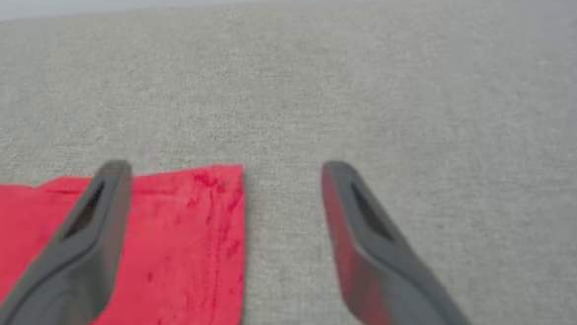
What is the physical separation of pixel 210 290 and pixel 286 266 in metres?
0.039

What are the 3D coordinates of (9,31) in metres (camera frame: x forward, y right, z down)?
(0.439, -0.272, -0.129)

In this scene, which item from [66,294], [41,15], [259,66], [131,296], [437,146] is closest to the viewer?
[66,294]

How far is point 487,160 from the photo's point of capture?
0.924 feet

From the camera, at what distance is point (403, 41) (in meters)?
0.369

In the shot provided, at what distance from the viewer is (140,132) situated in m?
0.306

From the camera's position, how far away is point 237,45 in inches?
14.94

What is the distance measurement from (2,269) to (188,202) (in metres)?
0.103

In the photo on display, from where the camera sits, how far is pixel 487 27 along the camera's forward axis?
1.244ft

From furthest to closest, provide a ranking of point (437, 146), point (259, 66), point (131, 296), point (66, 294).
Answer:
point (259, 66), point (437, 146), point (131, 296), point (66, 294)

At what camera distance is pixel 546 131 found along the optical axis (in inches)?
11.63

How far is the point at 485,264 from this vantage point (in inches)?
9.37

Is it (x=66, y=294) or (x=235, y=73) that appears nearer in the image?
(x=66, y=294)

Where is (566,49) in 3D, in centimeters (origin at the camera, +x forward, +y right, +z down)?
(35.4, 18.8, -7.7)

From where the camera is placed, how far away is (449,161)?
281mm

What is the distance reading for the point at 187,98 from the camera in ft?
1.083

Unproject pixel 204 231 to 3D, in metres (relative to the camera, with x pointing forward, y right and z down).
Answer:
(0.243, -0.042, 0.035)

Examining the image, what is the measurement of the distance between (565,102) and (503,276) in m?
0.137

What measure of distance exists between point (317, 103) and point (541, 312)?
0.166m

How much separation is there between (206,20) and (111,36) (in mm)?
85

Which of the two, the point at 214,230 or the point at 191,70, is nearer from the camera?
the point at 214,230

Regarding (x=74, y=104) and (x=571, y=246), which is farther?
(x=74, y=104)

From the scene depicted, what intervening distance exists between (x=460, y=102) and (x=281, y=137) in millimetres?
113
